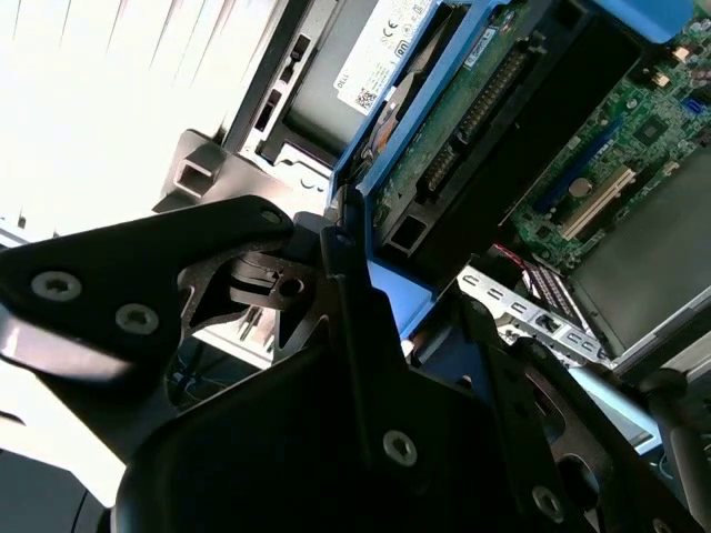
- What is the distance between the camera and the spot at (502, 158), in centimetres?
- 11.3 centimetres
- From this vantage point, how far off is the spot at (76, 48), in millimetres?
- 406 millimetres
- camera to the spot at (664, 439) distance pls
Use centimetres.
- 54.2 centimetres
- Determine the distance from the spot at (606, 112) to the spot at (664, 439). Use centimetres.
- 41.8 centimetres
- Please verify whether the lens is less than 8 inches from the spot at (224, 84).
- no
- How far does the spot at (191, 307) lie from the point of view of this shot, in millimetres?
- 93 millimetres
